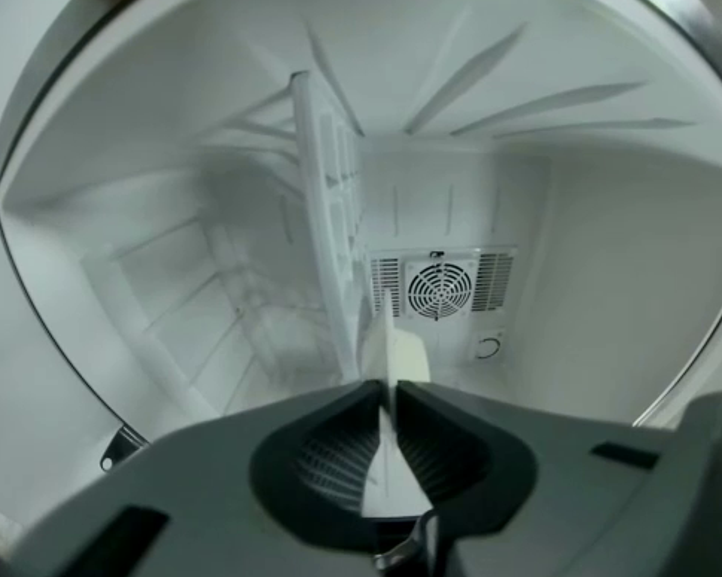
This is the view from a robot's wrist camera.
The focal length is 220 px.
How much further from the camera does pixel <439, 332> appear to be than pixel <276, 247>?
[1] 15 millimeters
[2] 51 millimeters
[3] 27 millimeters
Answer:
[2] 51 millimeters
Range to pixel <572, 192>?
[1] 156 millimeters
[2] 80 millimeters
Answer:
[1] 156 millimeters
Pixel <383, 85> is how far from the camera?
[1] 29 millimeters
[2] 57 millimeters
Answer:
[2] 57 millimeters
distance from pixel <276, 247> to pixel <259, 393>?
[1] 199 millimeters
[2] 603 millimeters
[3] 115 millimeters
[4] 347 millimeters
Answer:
[1] 199 millimeters
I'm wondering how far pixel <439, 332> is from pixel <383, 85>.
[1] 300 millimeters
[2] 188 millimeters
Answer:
[1] 300 millimeters
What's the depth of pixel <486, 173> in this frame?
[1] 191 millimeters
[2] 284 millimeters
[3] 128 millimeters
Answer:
[1] 191 millimeters
